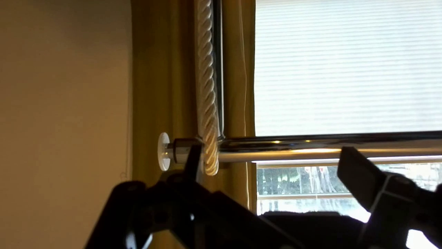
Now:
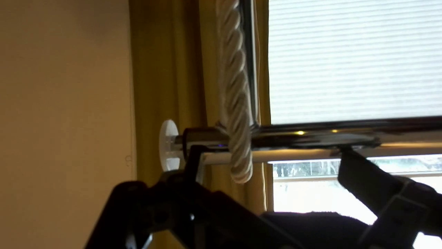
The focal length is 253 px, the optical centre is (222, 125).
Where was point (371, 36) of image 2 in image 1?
[343, 71]
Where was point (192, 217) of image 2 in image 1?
on the gripper
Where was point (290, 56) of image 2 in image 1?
[273, 86]
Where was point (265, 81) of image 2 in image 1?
[250, 107]
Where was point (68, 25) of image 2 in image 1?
[74, 52]
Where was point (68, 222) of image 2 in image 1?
[60, 237]
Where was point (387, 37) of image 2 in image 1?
[356, 72]
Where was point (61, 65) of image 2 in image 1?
[65, 87]
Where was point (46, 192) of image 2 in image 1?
[40, 207]
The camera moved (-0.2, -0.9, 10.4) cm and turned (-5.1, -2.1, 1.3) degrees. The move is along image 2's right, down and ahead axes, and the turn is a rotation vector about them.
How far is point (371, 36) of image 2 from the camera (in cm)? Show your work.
Match in image 1: (343, 71)
Lens distortion: small
With the camera's turn undone = (343, 71) rotated by (5.1, 2.1, -1.3) degrees = (356, 43)
Disparity in x = 356 - 371 = -15 px
Pixels from centre = 356 - 222 = 134 px
Depth = (focal length * move right - pixels from centre * move ahead) / disparity = (253 * (-0.2) - 134 * 10.4) / (-15) = (-50.6 - 1393.6) / (-15) = -1444.2 / (-15) = 96.3 cm
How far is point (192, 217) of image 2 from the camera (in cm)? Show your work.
Match in image 1: it moves with the camera, so can't triangulate
Estimated depth: about 9.8 cm
